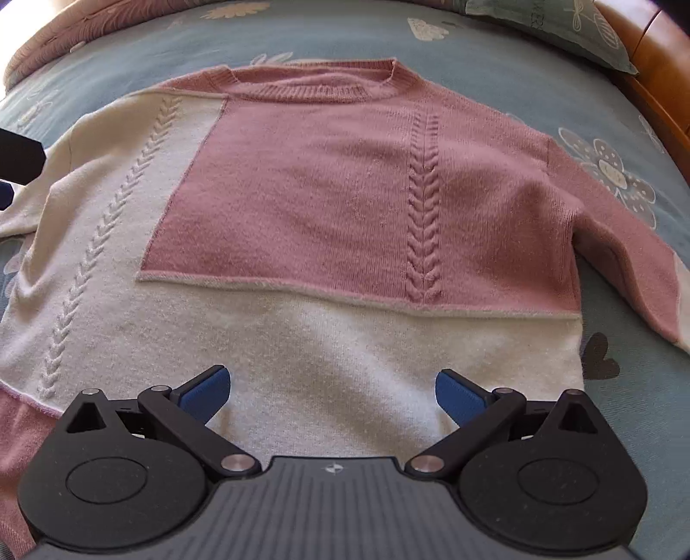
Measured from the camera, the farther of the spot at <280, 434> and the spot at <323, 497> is the spot at <280, 434>.
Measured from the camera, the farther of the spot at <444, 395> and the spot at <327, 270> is the spot at <327, 270>.
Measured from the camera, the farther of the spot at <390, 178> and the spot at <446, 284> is the spot at <390, 178>.
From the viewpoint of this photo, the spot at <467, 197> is 191 millimetres away.
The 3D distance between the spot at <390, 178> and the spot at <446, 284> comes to 84 millimetres.
